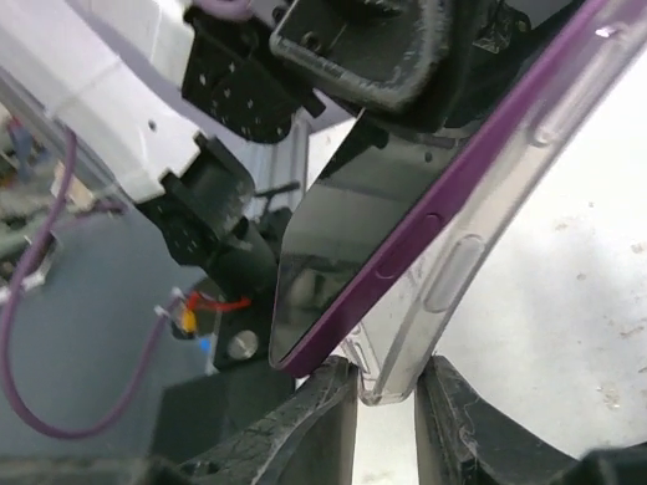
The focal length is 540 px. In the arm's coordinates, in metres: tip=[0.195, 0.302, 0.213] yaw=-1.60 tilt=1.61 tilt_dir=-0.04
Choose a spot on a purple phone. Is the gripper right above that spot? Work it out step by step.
Purple phone: at (368, 220)
Where the gripper would land: (385, 363)
Error right in the picture ≈ 0.015 m (as if seen from straight overhead; perspective puts the point's pixel left of the landing spot)
Error up in the picture ≈ 0.003 m
Picture right, in the arm's axes = (cos(yaw), sin(yaw)) = (cos(-1.60), sin(-1.60)) = (-0.029, -1.000)
Picture up, in the arm's axes = (-sin(yaw), cos(yaw)) = (1.000, -0.029)
Move = error right × picture right + error up × picture up = 0.015 × (-0.029, -1.000) + 0.003 × (1.000, -0.029) = (0.003, -0.015) m
New position = tip + move = (0.195, 0.302) + (0.003, -0.015) = (0.198, 0.287) m
Distance to move = √(0.003² + (-0.015)²) = 0.015 m
Lined up (within 0.02 m)? 0.015 < 0.02, so yes
